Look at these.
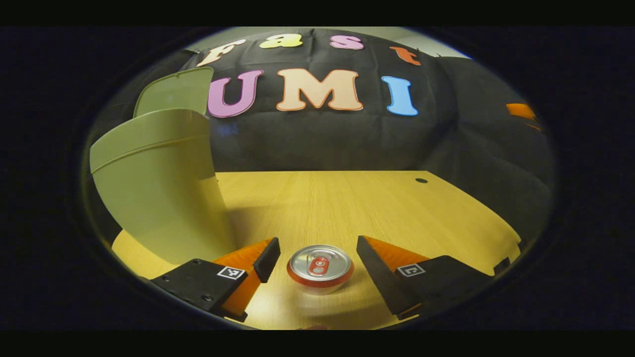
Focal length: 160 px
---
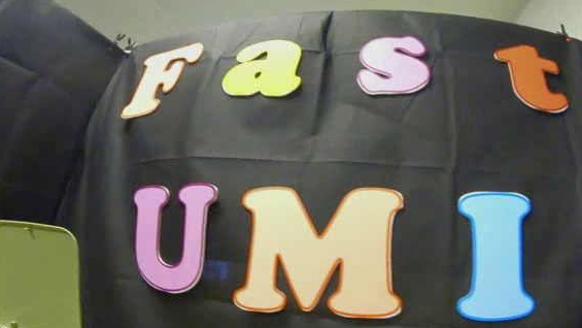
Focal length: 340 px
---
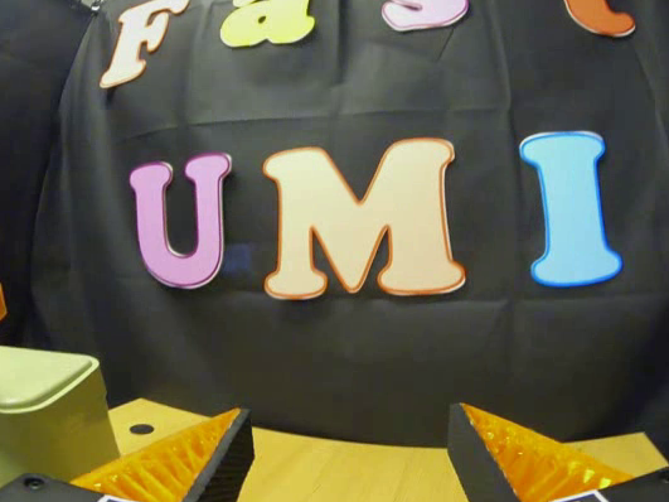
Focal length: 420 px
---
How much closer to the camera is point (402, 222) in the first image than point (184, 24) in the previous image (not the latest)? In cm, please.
97.0 centimetres
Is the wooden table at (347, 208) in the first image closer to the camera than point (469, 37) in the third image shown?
Yes
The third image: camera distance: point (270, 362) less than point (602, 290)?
No
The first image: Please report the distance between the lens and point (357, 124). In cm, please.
About 60.8 centimetres
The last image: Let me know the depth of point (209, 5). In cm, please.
About 85.8 centimetres
